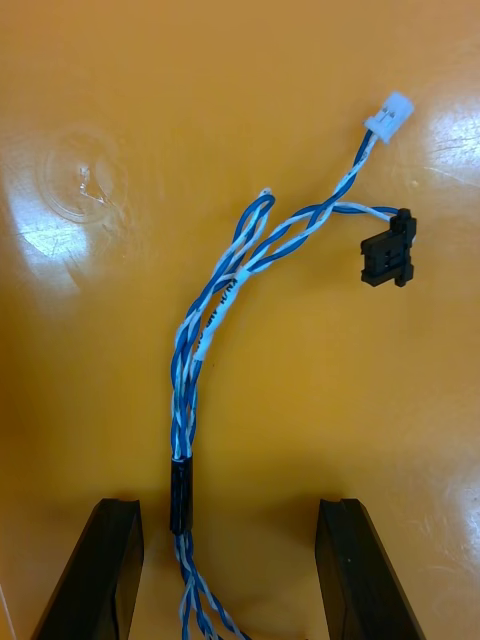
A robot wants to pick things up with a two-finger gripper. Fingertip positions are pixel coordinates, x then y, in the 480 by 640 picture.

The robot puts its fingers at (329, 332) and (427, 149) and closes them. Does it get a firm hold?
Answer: Yes

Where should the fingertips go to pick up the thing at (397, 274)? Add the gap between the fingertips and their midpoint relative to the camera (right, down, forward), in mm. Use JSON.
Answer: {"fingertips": [[293, 242], [452, 246]], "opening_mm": 34, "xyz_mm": [30, -16, 84]}

